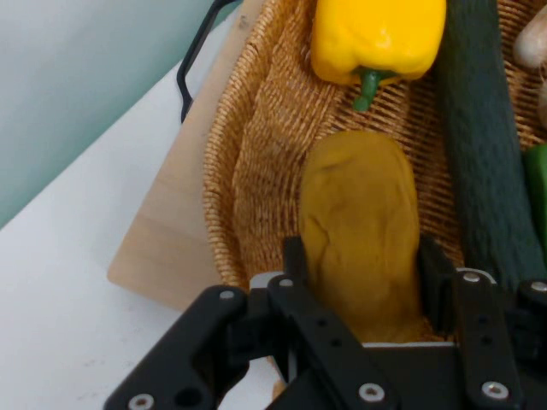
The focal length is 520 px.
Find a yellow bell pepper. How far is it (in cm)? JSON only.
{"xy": [376, 35], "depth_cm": 27.3}
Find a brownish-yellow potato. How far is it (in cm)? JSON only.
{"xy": [359, 224], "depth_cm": 17.4}
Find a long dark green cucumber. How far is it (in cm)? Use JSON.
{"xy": [483, 137], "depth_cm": 26.7}
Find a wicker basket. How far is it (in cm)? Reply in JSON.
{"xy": [249, 163], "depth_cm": 29.1}
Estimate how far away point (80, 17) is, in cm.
40.3
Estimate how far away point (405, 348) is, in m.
0.12
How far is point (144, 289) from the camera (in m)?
0.32
